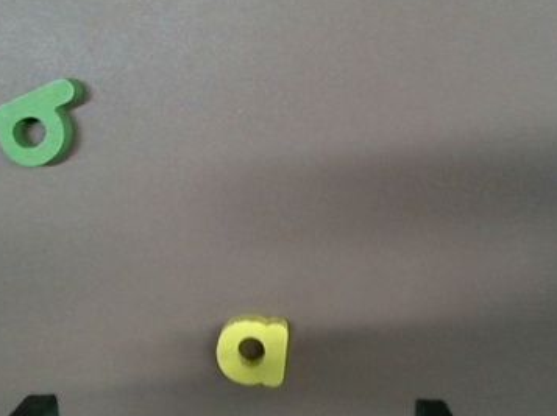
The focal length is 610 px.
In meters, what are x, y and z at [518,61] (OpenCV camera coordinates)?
(0.082, -0.050, 0.203)

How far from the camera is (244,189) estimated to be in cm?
21.6

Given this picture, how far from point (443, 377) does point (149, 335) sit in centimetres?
11.1

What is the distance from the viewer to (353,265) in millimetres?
219

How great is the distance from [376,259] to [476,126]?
0.06m

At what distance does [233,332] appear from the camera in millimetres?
220

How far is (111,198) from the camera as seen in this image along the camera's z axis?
0.718 feet

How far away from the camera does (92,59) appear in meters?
0.21

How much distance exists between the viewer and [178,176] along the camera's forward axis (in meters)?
0.22

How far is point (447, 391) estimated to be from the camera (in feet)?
0.74

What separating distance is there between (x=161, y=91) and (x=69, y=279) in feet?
0.26

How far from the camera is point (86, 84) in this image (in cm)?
21.2

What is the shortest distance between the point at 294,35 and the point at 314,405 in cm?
13.6

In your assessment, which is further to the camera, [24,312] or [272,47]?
[24,312]

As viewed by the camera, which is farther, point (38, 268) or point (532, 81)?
point (38, 268)

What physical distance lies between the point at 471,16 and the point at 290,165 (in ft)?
0.26

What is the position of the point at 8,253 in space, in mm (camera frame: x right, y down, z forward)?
(-100, 17, 224)

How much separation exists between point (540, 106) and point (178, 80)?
0.13m

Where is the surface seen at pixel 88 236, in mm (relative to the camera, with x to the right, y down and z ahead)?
(-70, 10, 222)

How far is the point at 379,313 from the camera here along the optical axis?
22.1cm
